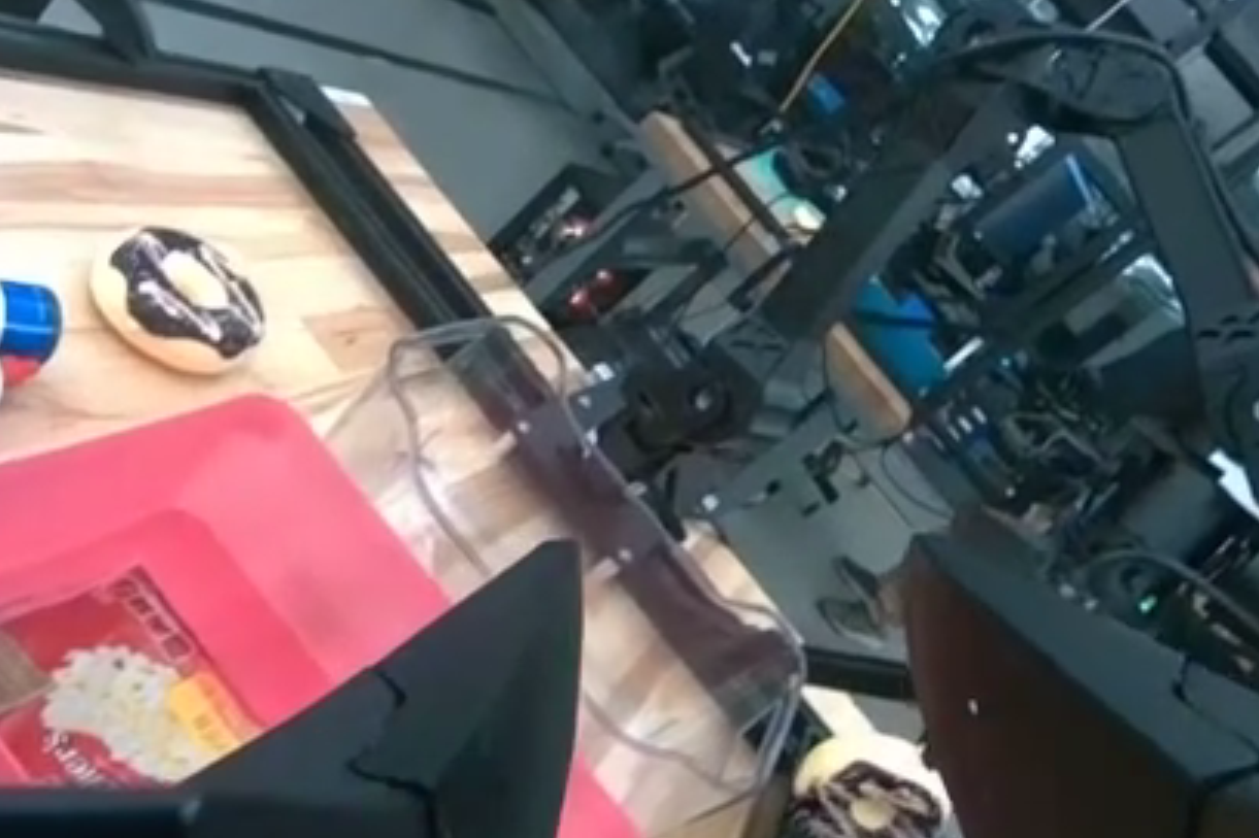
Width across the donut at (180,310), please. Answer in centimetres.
Width-wise, the donut at (180,310) comes in at 7.8 centimetres.

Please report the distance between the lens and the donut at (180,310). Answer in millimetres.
Looking through the camera, the donut at (180,310) is about 479 millimetres away.

